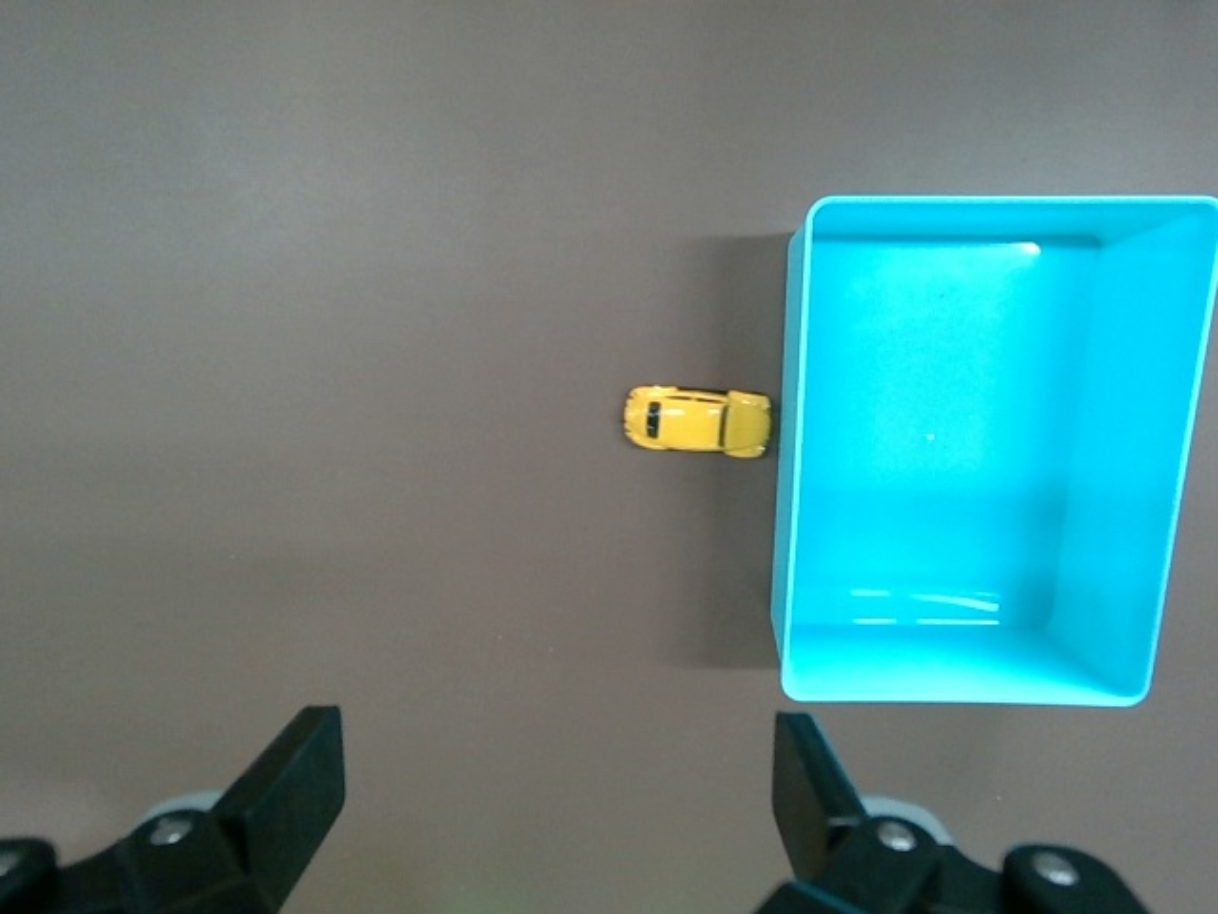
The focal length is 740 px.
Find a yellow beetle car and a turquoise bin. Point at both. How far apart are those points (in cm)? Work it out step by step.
Yellow beetle car: pixel (667, 417), depth ≈ 52.9 cm
Turquoise bin: pixel (996, 353), depth ≈ 53.6 cm
Gap across the image ≈ 24.7 cm
Depth gap = 53.6 - 52.9 = 0.7 cm
Total distance = √(gap across the image² + depth gap²) = √(24.7² + 0.7²) = 24.7 cm
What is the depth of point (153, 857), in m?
0.10
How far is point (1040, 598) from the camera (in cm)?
57.2
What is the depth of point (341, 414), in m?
0.56
